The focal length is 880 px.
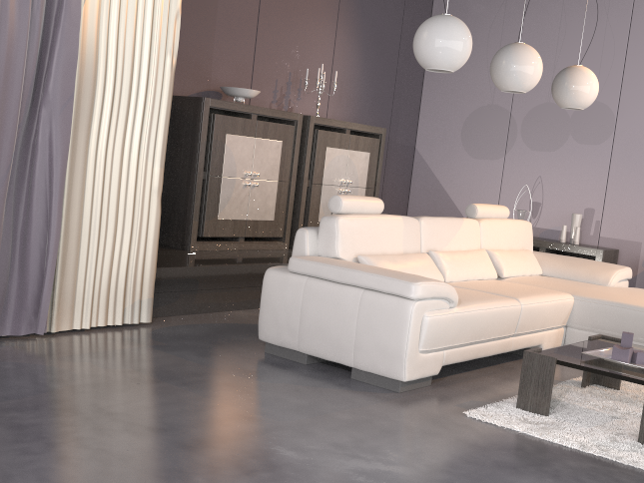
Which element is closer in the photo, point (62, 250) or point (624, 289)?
point (62, 250)

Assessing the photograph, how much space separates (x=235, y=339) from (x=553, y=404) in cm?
172

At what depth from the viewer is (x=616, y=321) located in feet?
17.3

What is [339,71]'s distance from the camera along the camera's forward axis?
7863mm

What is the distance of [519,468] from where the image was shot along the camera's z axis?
10.6 feet

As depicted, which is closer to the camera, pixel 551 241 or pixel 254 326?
pixel 254 326

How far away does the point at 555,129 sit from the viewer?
8074 millimetres

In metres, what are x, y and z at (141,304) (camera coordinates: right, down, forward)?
(-1.02, 0.36, 4.94)

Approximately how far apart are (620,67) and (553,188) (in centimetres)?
118

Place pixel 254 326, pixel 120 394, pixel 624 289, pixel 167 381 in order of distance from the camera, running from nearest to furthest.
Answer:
pixel 120 394
pixel 167 381
pixel 254 326
pixel 624 289

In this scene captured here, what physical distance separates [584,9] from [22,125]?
18.2 feet

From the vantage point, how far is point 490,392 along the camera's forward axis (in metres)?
4.33

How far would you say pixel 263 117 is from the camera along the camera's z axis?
22.4 ft

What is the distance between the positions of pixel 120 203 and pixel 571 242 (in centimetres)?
447

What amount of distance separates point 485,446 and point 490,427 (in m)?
0.28

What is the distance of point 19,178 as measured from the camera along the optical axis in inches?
164

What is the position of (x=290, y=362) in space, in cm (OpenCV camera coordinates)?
(-16, 61, 447)

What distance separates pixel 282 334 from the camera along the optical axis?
451cm

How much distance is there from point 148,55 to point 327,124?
2.70 metres

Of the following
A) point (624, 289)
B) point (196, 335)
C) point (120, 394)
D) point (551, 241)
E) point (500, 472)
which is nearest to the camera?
point (500, 472)

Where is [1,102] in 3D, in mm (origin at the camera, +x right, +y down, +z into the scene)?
(-1424, -619, 3897)

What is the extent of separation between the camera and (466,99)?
8624 millimetres

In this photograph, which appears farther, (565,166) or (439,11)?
(439,11)
